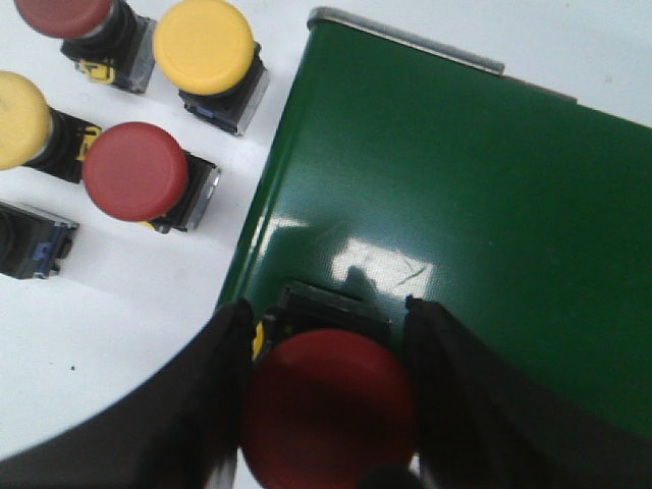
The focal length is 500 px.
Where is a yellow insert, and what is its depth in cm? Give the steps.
Position in the image: (205, 43)
Opposite edges: (154, 47), (254, 47)
Size in the image = 254 - 154 = 100 px
Actual size ≈ 3.8 cm
Depth = focal length · actual size / size in the image = 500 · 3.8 / 100 = 19.0 cm
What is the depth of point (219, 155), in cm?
26.2
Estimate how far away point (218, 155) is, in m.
0.262
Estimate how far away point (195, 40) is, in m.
0.191
